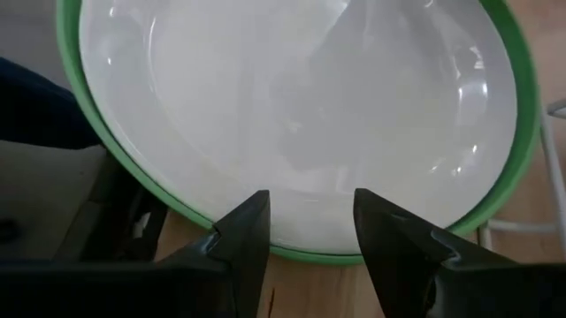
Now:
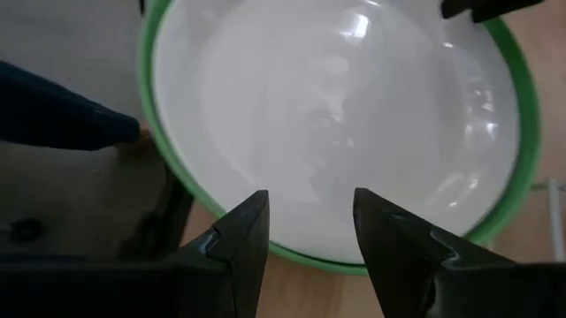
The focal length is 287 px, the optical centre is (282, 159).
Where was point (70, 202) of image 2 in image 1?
[49, 199]
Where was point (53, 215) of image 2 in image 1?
[30, 212]
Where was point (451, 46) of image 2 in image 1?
out of view
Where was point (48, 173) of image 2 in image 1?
[26, 168]
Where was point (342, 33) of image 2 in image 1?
out of view
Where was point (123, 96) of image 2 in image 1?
hidden
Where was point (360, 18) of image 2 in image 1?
out of view
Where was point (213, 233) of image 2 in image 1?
on the gripper
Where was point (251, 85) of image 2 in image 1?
[254, 16]
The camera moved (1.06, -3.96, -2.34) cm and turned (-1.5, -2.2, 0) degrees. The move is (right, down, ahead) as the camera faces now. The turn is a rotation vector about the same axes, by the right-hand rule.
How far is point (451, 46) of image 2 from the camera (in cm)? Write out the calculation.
In image 1: out of view, so can't triangulate
Depth by eye ≈ 21.3 cm
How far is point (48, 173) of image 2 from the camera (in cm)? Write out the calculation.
In image 1: (26, 168)
Lens distortion: small
Corrected for the turn = (26, 168) rotated by (1.5, 2.2, 0) degrees = (45, 160)
Shift in y = 160 - 173 = -13 px
Pixels from centre = 160 - 159 = 1 px
Depth = (focal length × move down - pixels from centre × move ahead) / shift = (287 × (-3.96) - 1 × (-2.34)) / (-13) = (-1136.52 - (-2.34)) / (-13) = -1134.18 / (-13) = 87.2 cm
